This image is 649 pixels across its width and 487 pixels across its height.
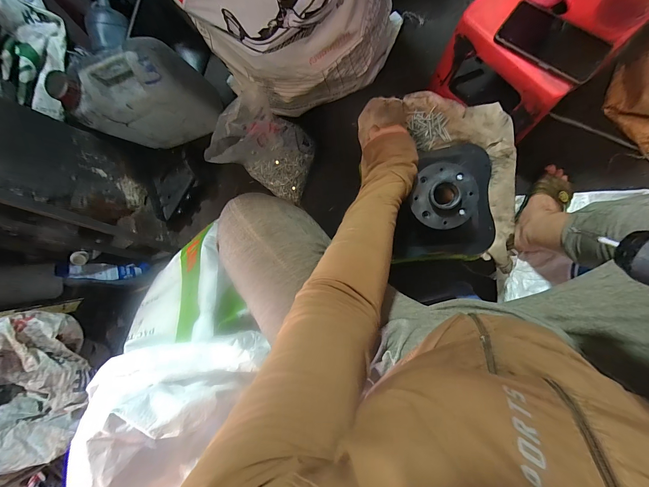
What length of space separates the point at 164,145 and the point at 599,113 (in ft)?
3.663

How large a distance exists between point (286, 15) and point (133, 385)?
1.803 ft

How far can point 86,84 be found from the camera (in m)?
0.569

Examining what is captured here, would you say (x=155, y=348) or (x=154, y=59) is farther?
(x=154, y=59)

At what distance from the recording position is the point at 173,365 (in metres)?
0.366

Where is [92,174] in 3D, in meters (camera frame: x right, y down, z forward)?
(-0.553, -0.165, 0.694)

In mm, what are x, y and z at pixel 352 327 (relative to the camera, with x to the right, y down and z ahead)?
(25, 75, 260)

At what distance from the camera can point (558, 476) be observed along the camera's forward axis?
140mm

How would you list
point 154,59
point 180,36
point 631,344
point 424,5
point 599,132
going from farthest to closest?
1. point 180,36
2. point 424,5
3. point 599,132
4. point 154,59
5. point 631,344

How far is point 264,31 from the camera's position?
45.0 cm

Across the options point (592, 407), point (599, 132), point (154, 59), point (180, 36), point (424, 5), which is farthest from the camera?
point (180, 36)

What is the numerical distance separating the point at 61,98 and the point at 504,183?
0.851 meters

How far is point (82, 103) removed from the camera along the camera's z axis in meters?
0.599

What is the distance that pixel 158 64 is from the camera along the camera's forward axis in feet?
1.858

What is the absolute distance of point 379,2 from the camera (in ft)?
1.875

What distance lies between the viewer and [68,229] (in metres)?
0.671

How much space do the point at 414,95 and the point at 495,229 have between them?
10.47 inches

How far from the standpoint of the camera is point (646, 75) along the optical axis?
58.9 centimetres

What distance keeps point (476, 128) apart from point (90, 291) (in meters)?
0.947

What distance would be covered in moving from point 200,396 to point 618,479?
0.368 metres

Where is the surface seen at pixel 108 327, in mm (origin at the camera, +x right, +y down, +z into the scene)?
(-570, 222, 767)

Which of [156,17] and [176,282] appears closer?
[176,282]

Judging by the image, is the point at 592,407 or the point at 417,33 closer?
the point at 592,407
